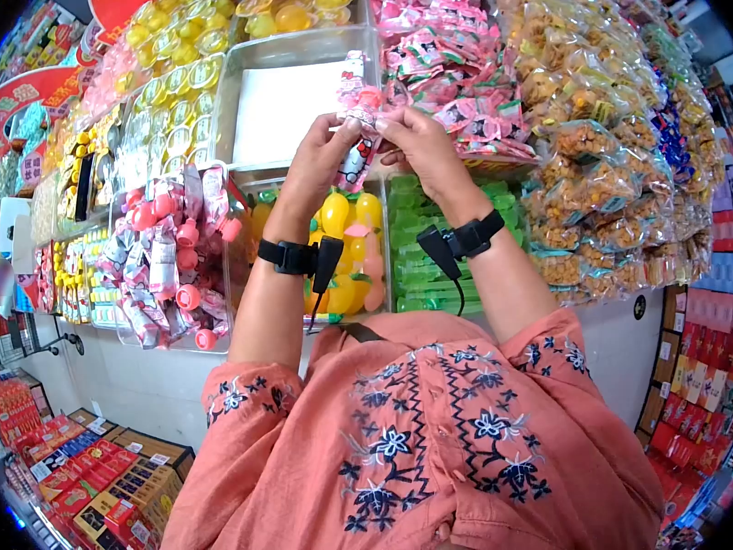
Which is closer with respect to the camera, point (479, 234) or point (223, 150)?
point (479, 234)

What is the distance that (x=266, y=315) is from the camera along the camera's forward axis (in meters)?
0.299

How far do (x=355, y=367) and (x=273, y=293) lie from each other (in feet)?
0.400

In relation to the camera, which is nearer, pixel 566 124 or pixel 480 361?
pixel 480 361

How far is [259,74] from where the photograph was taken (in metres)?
0.455

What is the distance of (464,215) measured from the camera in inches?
11.56

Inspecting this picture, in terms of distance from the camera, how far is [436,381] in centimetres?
22.8

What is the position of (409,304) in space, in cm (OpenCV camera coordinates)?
(8.1, 5.6, 52.9)

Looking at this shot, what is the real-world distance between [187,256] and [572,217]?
2.011 ft

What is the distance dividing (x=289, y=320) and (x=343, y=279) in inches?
8.89

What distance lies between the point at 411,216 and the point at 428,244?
0.675ft

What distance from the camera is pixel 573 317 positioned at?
26.7 centimetres

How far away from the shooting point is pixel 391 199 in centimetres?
51.8

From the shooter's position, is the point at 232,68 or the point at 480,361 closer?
the point at 480,361

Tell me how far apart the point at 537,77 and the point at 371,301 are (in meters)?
0.537

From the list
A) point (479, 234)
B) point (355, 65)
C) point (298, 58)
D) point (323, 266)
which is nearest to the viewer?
point (479, 234)

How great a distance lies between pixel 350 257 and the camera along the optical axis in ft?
1.817

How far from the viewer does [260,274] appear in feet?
1.004

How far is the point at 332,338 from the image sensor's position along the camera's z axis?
45.1 cm

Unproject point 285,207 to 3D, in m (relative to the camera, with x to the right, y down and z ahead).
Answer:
(-0.091, -0.075, 0.301)

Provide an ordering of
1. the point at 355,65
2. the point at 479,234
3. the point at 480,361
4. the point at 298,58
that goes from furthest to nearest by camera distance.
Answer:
1. the point at 298,58
2. the point at 355,65
3. the point at 479,234
4. the point at 480,361

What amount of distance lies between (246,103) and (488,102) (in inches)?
18.92

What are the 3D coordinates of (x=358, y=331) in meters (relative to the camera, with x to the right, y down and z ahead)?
(-0.012, 0.084, 0.416)
